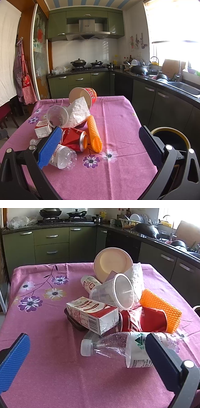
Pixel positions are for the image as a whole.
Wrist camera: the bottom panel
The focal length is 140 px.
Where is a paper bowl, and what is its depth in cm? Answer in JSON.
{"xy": [112, 263], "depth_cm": 43.0}
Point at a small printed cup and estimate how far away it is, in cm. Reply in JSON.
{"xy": [89, 283], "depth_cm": 40.3}
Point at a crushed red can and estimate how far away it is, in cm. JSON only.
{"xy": [142, 321], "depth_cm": 27.4}
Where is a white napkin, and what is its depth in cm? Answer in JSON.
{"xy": [137, 276], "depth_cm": 33.9}
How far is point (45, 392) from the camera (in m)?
0.183
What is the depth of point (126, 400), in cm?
17.7
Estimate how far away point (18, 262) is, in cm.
161.9
